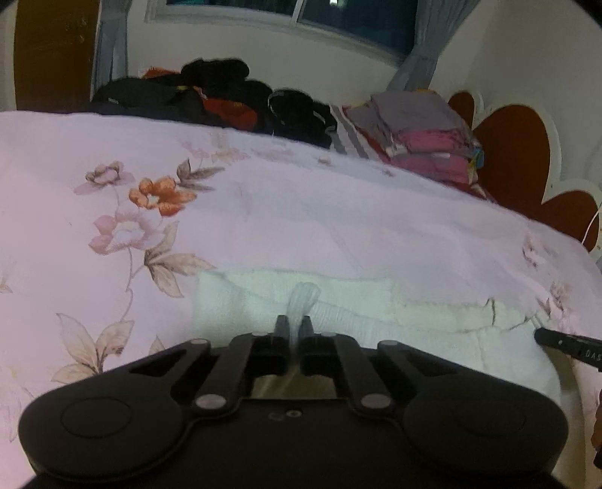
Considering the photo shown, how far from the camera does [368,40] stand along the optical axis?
1345 millimetres

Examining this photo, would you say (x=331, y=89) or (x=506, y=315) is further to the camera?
(x=331, y=89)

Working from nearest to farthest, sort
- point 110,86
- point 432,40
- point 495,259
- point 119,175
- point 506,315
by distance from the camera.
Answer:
point 119,175 < point 506,315 < point 495,259 < point 110,86 < point 432,40

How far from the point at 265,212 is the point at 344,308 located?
10.6 cm

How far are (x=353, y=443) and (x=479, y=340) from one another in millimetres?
228

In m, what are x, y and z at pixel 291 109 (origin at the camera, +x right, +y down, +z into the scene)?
(-0.014, -0.556, 0.971)

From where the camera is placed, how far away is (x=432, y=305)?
0.225 m

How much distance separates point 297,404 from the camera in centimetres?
6.1

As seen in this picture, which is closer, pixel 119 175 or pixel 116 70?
pixel 119 175

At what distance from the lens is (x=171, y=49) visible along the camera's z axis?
3.995 ft

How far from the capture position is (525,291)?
0.299m

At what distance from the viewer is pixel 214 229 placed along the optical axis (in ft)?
0.686

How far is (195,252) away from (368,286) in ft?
0.440

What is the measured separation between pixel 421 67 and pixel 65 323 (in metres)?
1.999

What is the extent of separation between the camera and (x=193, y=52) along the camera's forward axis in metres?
1.265

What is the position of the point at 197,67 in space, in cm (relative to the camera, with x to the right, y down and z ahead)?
(-44.4, -84.9, 100.4)

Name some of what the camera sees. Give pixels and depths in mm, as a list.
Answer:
- red headboard [516, 150]: 1027 mm
- pink flowered bedspread [112, 210]: 188 mm
- small white ribbed garment [358, 312]: 199 mm

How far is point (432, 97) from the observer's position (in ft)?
4.349
